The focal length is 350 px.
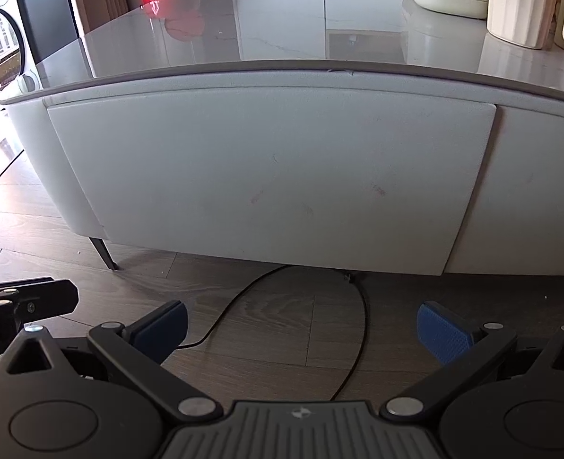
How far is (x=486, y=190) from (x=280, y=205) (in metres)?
0.214

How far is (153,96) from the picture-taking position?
297mm

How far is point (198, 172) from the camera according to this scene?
1.178 ft

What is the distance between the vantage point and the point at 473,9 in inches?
13.89

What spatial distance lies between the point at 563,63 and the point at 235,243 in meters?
0.456

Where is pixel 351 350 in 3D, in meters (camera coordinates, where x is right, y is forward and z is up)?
(0.107, 0.524, -0.190)

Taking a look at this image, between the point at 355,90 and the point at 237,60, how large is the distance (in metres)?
0.100

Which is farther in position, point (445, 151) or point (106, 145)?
point (106, 145)

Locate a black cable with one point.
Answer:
(366, 314)

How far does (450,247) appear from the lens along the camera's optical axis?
0.367m

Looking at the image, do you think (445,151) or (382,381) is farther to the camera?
(382,381)

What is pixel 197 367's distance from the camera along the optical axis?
52.7cm

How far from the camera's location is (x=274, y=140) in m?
0.313

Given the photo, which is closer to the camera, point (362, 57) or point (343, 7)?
point (362, 57)

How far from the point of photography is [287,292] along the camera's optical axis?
609 mm

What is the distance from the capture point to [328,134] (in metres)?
0.297

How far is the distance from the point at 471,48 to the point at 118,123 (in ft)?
1.194

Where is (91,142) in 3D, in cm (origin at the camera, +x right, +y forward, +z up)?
(-22.1, 35.4, 9.8)
